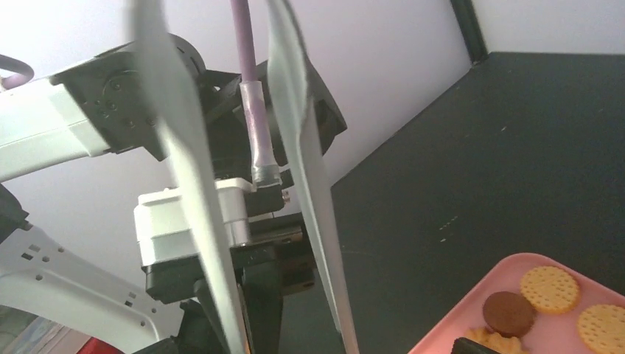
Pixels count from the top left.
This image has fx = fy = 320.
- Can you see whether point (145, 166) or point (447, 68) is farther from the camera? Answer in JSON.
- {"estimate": "point (447, 68)"}
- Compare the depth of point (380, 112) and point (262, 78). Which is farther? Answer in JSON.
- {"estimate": "point (380, 112)"}
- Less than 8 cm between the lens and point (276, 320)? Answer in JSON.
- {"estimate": false}
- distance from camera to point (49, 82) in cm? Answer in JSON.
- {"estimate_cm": 18.6}
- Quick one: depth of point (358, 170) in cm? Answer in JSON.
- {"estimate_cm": 66.7}
